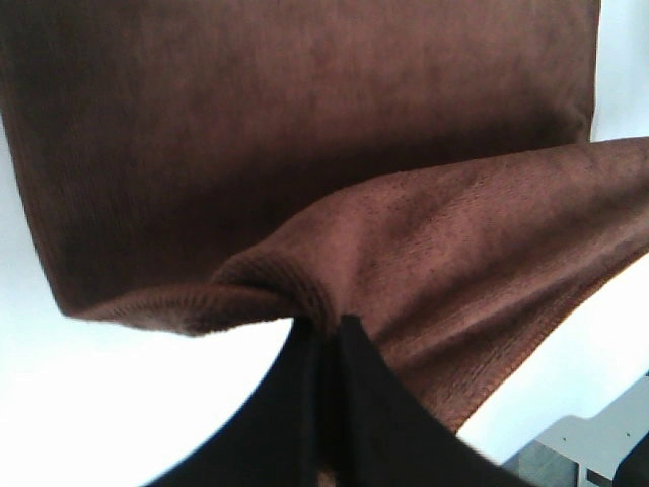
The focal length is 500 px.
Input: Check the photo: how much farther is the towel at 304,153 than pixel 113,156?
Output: roughly 4.4 cm
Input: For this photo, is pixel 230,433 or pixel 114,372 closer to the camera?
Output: pixel 230,433
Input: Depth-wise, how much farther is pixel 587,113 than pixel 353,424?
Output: roughly 24.8 cm
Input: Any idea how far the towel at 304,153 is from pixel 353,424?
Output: roughly 14.4 cm
